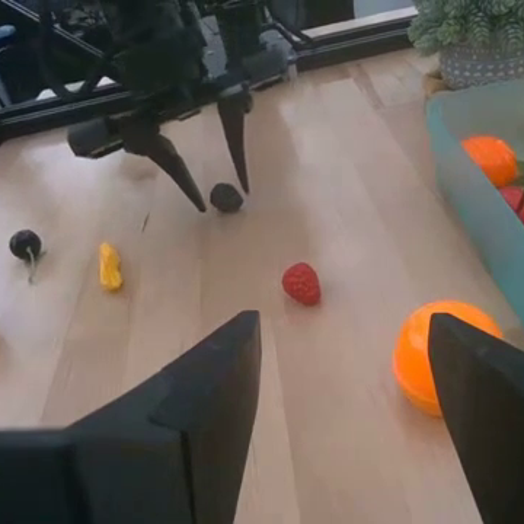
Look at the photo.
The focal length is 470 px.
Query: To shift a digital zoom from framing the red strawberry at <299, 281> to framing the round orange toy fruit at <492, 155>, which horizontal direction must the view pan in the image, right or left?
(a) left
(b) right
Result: b
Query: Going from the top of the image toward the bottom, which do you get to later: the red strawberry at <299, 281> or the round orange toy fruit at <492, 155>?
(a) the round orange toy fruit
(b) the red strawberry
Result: b
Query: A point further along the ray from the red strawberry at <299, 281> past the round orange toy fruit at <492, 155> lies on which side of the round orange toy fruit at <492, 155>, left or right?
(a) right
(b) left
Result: a
